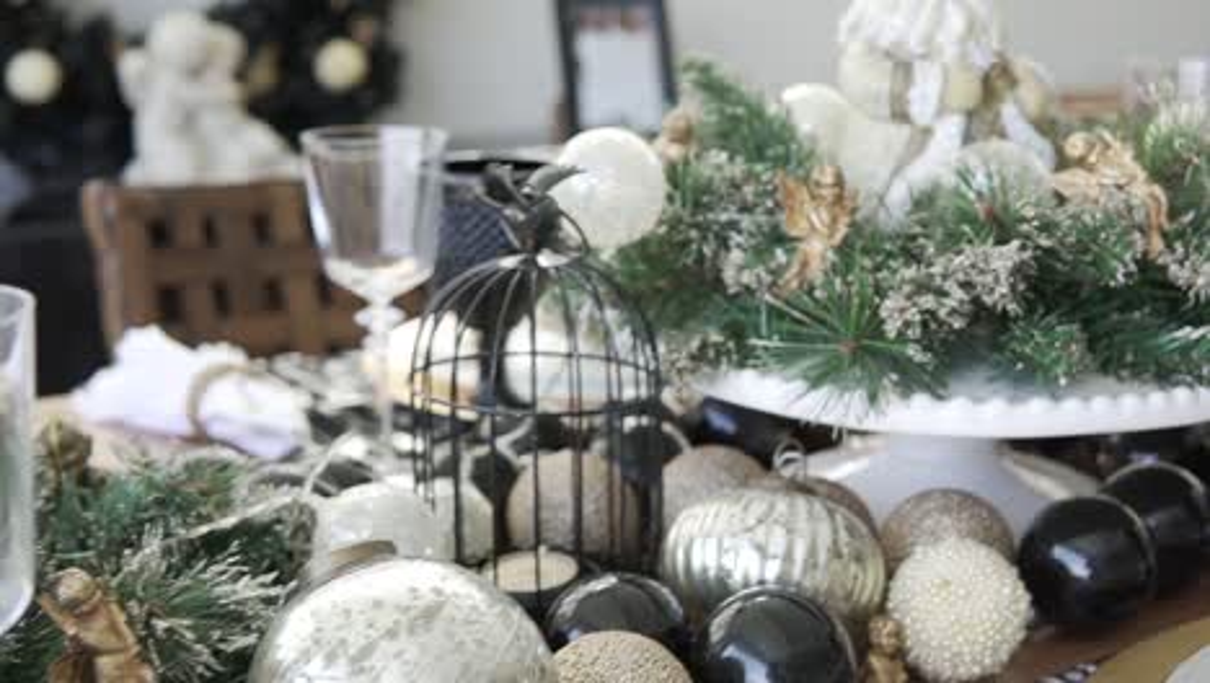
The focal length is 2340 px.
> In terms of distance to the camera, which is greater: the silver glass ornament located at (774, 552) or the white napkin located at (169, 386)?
Probably the white napkin.
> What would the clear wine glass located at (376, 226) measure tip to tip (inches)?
7.4 in or so.
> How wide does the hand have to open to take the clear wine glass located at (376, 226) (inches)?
About 2.8 in across.
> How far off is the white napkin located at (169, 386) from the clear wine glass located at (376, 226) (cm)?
Somewhere around 15.1 cm.
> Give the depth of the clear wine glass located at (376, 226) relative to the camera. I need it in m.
I'd estimate 1.346 m.
